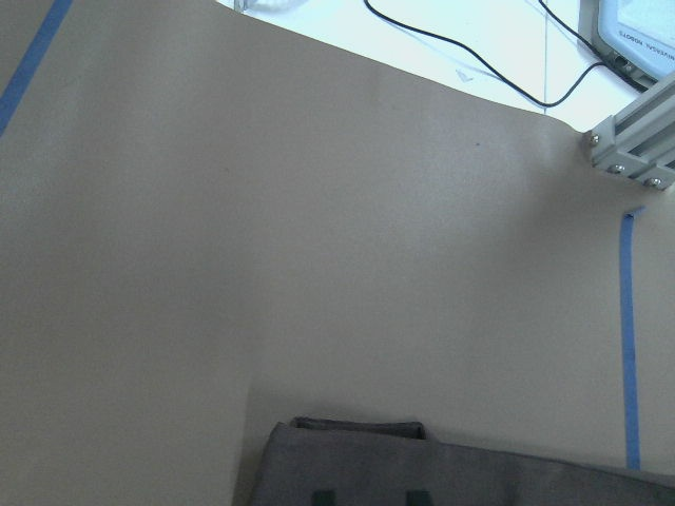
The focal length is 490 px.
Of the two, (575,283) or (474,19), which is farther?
(474,19)

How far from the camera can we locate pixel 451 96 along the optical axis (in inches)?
14.02

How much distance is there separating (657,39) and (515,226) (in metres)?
0.42

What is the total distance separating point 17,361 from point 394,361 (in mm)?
189

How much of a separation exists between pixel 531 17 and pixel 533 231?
1.192 ft

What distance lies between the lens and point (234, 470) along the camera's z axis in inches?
9.38

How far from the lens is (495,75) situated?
0.52 metres

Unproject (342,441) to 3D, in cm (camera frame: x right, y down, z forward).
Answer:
(0.2, 9.5, 25.2)

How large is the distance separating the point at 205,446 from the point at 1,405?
9.3cm

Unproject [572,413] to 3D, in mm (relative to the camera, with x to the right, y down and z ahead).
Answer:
(142, 96, 296)

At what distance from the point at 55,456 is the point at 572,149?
14.85 inches

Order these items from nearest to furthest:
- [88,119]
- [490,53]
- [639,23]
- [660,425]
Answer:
1. [88,119]
2. [660,425]
3. [490,53]
4. [639,23]

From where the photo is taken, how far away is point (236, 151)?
0.30 metres

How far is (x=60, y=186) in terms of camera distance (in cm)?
26.1

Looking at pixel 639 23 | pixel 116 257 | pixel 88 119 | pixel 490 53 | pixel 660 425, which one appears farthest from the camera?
pixel 639 23

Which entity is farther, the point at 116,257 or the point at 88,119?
the point at 88,119

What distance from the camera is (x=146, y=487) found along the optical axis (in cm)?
22.6

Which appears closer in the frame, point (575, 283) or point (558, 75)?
point (575, 283)

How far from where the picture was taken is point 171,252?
265 mm

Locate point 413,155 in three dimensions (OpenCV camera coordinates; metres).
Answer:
(0.051, -0.068, 0.330)

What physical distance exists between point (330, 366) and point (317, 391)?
0.050ft

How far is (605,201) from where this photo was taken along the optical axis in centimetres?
35.9

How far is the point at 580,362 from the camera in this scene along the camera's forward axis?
0.31 metres
